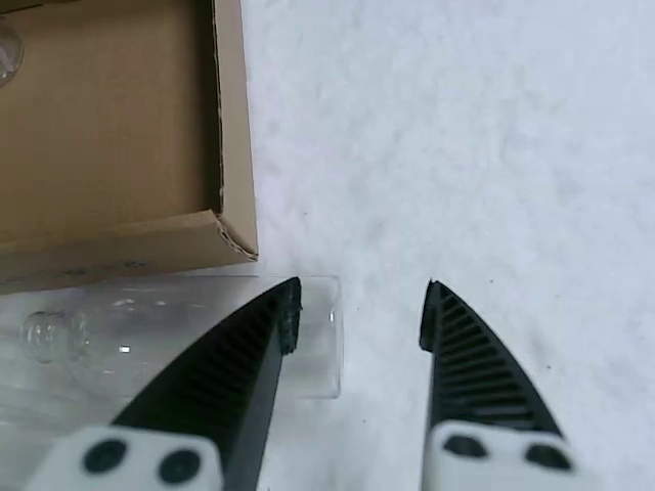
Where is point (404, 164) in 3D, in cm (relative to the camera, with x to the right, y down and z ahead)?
(2.8, -3.5, 19.9)

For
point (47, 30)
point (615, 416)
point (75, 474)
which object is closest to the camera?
point (75, 474)

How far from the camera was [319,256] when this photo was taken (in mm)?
189

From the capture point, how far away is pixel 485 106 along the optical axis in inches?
8.02

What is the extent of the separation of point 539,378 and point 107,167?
200mm

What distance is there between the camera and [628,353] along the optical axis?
0.17 meters

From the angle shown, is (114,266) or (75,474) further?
(114,266)

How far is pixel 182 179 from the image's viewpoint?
0.20 m

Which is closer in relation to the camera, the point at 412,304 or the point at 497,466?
the point at 497,466

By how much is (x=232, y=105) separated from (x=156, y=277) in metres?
0.08

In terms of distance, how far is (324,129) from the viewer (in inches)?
8.14

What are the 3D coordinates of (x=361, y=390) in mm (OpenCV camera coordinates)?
(9, 54, 172)

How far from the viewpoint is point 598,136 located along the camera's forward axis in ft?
0.64

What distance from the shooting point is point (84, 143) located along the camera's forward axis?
0.21m

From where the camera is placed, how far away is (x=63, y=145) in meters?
0.21

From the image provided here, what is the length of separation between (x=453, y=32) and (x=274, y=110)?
9.2 centimetres

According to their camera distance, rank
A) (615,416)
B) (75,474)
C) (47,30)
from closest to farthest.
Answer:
1. (75,474)
2. (615,416)
3. (47,30)

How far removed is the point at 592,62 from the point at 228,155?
167 millimetres

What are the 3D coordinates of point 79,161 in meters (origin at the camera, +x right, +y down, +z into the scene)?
(-0.118, -0.039, 0.211)

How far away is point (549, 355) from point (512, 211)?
0.190ft

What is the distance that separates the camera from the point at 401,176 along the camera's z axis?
7.76 inches

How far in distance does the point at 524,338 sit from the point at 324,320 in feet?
0.25
